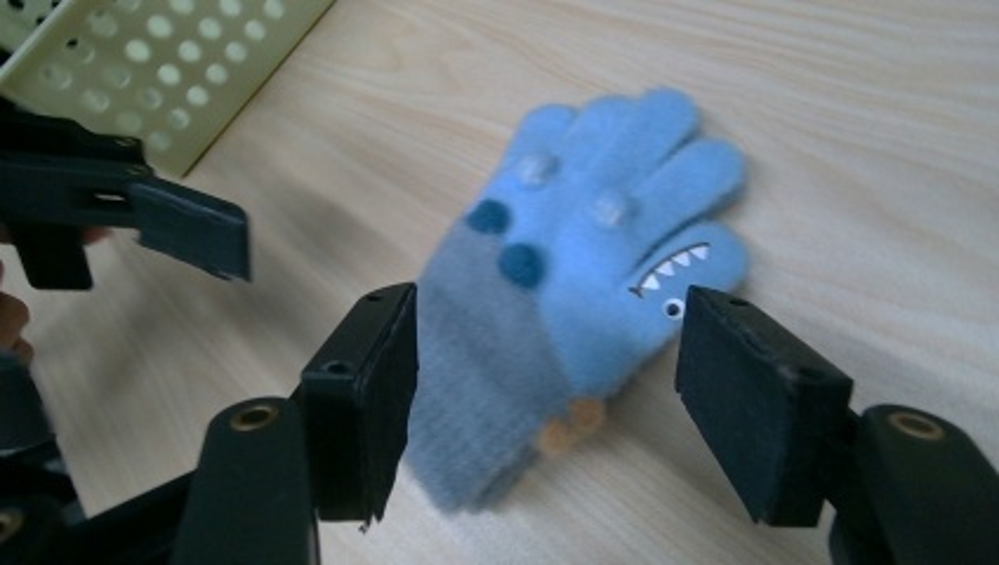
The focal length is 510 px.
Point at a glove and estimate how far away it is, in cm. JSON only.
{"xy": [566, 264], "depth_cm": 15.4}
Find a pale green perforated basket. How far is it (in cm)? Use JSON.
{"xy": [140, 67], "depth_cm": 23.4}
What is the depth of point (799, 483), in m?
0.070
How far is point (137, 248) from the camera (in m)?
0.276
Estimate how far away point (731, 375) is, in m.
0.083
